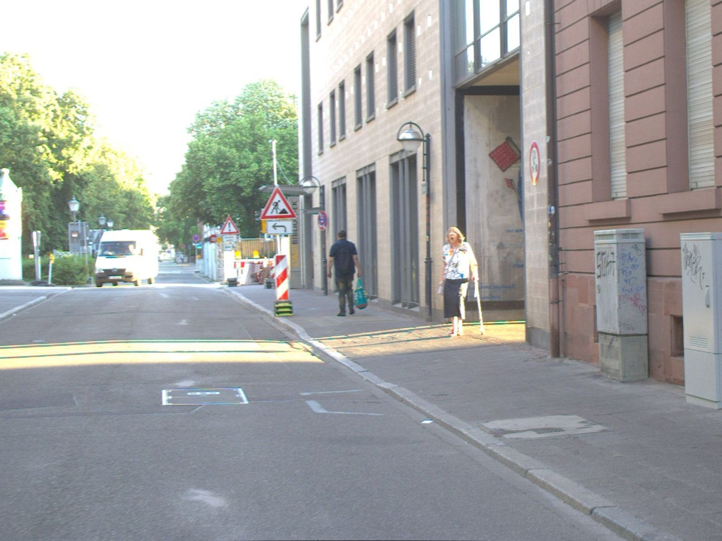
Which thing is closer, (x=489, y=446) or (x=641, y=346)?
(x=489, y=446)

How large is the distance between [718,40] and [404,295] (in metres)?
20.0

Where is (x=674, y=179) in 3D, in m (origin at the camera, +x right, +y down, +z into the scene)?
(3.10, -0.90, 15.32)

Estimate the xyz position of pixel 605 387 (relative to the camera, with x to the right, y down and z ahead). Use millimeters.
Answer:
(2450, 1162, 15538)

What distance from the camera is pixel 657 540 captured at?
7.98m

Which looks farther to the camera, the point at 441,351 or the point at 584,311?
the point at 441,351

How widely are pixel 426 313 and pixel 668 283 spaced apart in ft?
51.5

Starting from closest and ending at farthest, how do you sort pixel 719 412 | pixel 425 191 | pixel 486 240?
pixel 719 412
pixel 486 240
pixel 425 191

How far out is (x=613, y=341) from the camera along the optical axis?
1630cm

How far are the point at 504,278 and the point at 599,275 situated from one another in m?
9.67

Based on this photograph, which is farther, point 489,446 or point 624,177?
point 624,177

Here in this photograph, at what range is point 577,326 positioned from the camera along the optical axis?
19.0 meters

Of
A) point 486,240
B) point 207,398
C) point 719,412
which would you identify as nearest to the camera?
point 719,412

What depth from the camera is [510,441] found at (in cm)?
1207

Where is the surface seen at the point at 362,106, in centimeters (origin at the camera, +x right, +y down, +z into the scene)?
(4, -434, 4101)

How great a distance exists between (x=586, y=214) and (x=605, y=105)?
1.46m

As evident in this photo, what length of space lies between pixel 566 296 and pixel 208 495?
33.0ft

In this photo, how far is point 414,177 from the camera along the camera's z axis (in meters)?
32.7

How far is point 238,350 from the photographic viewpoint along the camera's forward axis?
23.6 meters

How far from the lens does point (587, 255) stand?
18.7 meters

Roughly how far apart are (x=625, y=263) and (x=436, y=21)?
1425 cm

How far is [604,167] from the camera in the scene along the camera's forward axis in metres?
17.9

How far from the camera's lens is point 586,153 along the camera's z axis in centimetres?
1855
